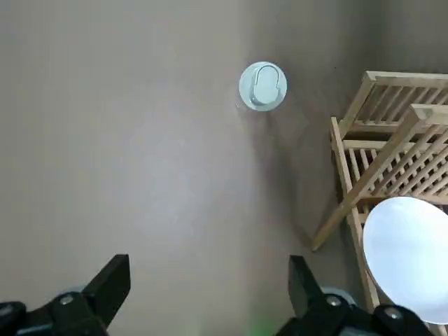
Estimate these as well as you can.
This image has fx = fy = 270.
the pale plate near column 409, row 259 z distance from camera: 0.427 metres
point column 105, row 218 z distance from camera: 0.605 metres
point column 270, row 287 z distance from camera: 0.644 metres
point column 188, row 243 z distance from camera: 0.620 metres
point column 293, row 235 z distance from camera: 0.618 metres
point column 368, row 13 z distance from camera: 0.518 metres
